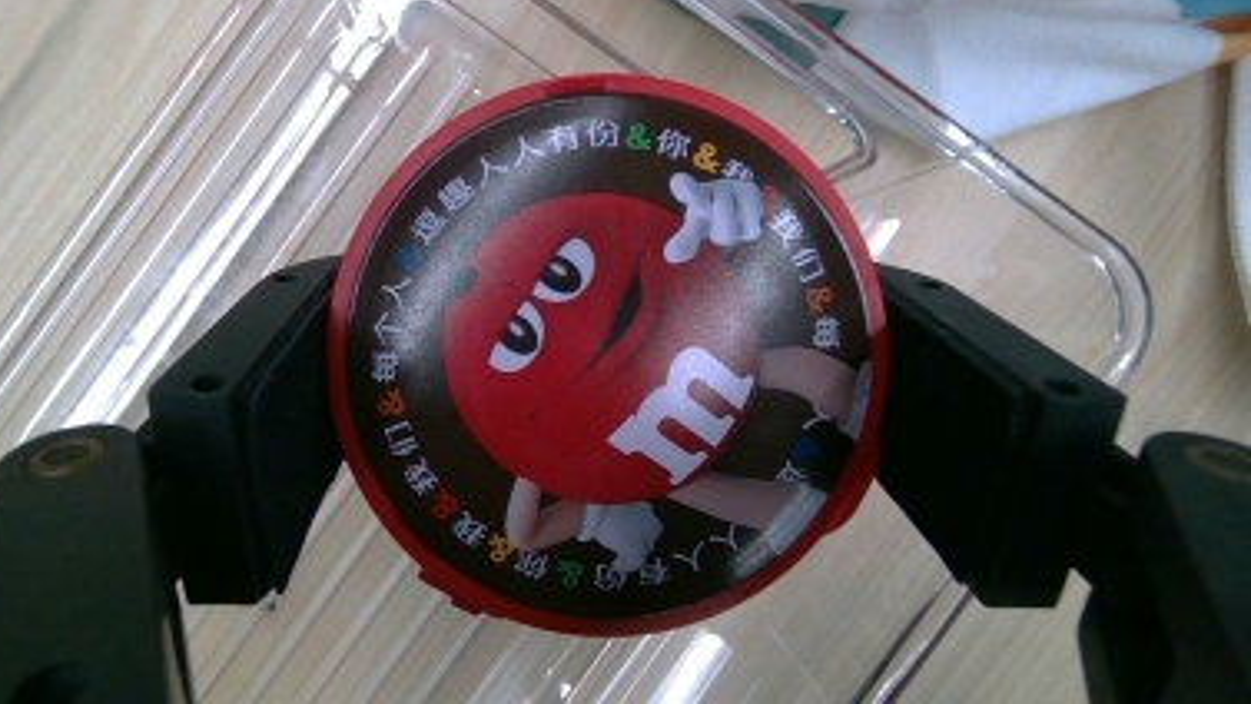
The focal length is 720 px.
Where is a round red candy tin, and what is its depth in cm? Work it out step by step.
Pixel: (608, 320)
Edge pixels: (607, 74), (607, 632)
Span in pixels = 632 - 74 = 558 px
Real span ≈ 5.9 cm
Distance = focal length × real span / span in pixels = 720 × 5.9 / 558 = 7.6 cm
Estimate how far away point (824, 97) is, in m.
0.155
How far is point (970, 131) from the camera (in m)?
0.151
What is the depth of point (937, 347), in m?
0.077
